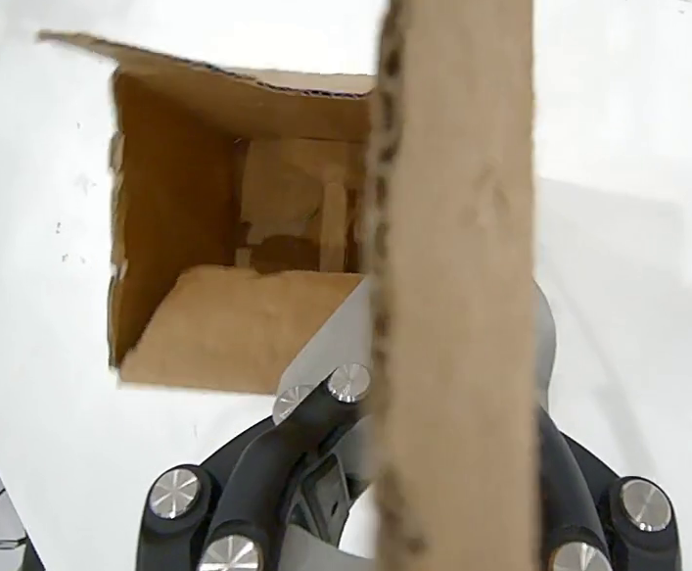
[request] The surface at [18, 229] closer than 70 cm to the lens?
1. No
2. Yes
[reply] 2.
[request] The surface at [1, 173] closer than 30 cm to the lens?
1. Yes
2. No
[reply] 2.
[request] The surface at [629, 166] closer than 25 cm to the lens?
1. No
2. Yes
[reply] 2.
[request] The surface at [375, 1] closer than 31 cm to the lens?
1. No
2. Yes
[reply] 2.
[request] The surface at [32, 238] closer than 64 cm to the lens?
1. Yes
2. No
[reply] 1.
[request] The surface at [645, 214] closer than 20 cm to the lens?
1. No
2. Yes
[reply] 2.
